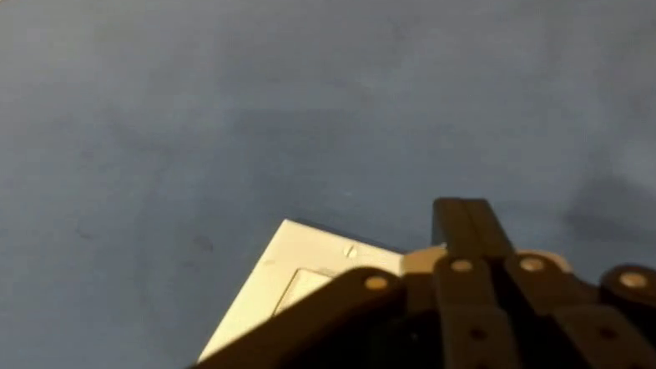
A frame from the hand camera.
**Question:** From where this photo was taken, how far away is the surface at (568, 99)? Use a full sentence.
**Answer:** From where the picture was taken, the surface at (568, 99) is about 13.1 inches away.

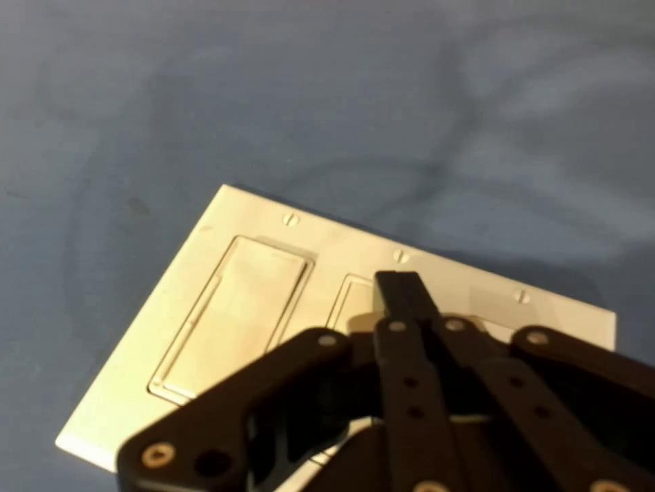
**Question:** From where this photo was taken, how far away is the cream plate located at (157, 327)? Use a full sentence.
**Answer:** From where the picture was taken, the cream plate located at (157, 327) is about 7.2 inches away.

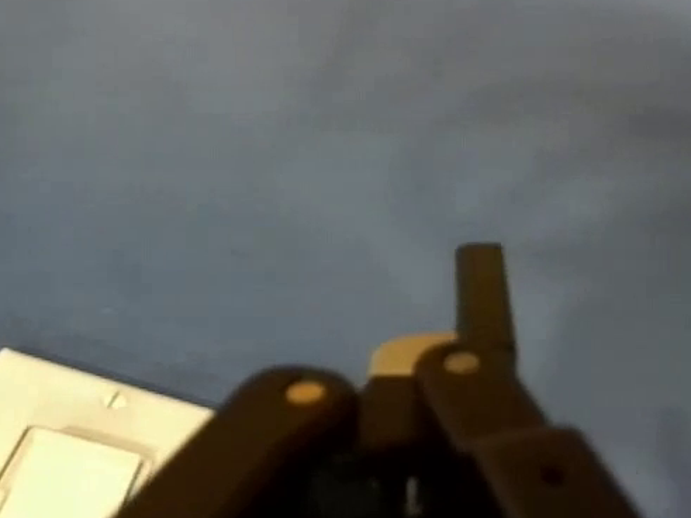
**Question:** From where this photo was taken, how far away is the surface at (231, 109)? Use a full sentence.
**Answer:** From where the picture was taken, the surface at (231, 109) is about 16.5 inches away.

